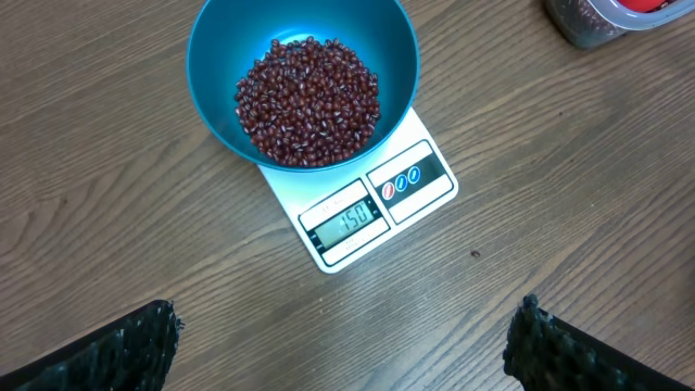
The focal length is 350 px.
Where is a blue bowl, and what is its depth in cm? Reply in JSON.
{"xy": [237, 26], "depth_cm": 28.8}
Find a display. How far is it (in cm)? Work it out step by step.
Location: (355, 216)
Opposite edges: (319, 239), (368, 210)
Apparent size = √((368 - 319)² + (239 - 210)²) = 57 px
Actual size ≈ 5.2 cm
Depth = focal length × actual size / apparent size = 350 × 5.2 / 57 = 31.9 cm
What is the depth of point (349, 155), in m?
0.292
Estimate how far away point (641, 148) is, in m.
0.367
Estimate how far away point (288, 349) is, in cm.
31.9
